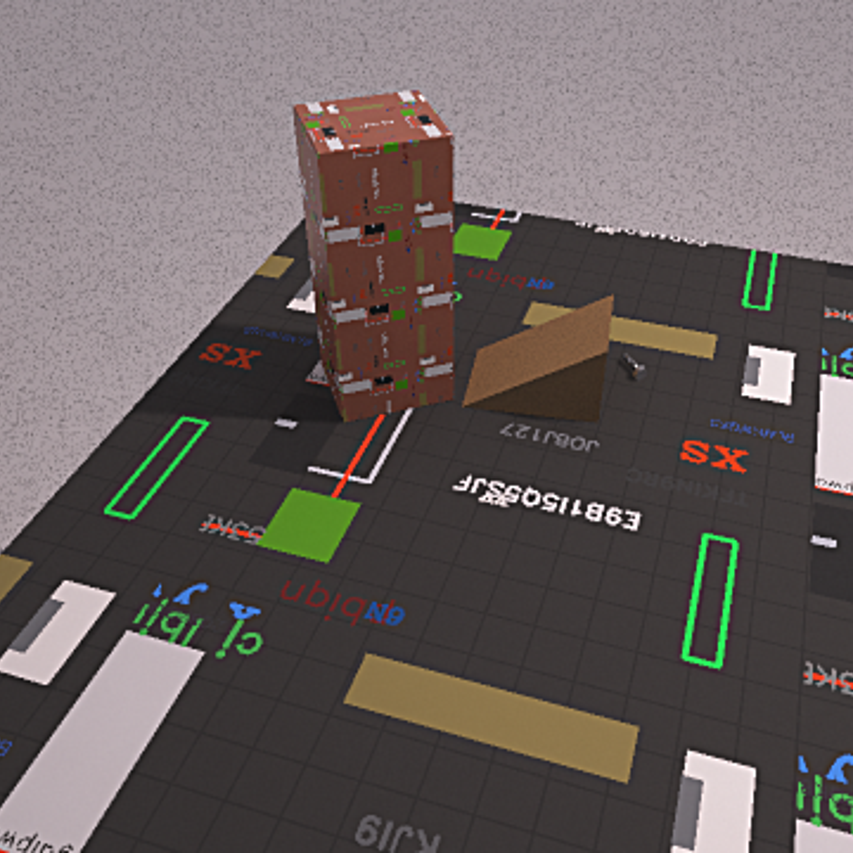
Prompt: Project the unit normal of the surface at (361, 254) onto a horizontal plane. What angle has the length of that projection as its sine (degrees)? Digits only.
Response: 90

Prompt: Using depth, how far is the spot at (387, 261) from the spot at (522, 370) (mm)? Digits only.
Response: 126

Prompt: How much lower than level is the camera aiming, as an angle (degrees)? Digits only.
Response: 41

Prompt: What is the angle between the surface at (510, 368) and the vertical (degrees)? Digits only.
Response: 57

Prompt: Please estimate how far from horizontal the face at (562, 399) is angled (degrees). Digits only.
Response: 90

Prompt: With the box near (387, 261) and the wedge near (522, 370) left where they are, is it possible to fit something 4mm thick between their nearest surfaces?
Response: Yes.

